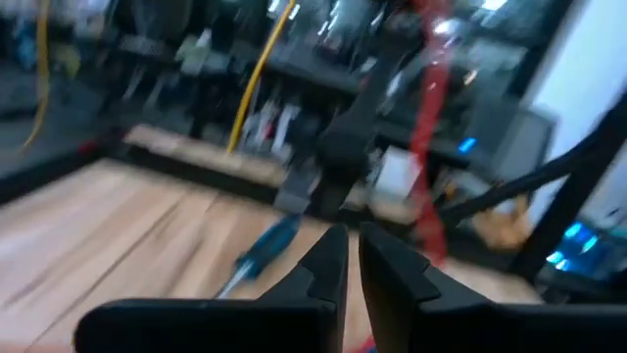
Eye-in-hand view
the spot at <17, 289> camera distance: 26 cm
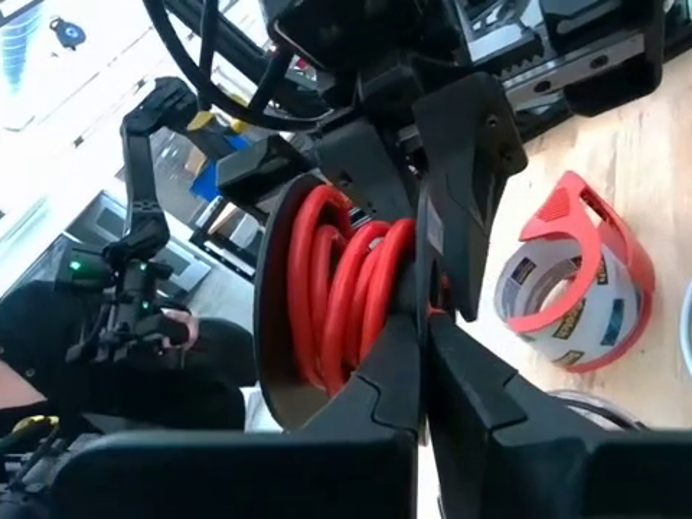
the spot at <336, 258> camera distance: 12 cm
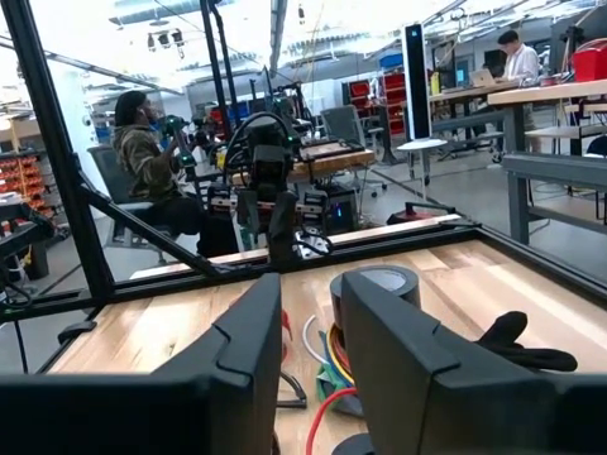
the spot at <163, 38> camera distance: 479 cm
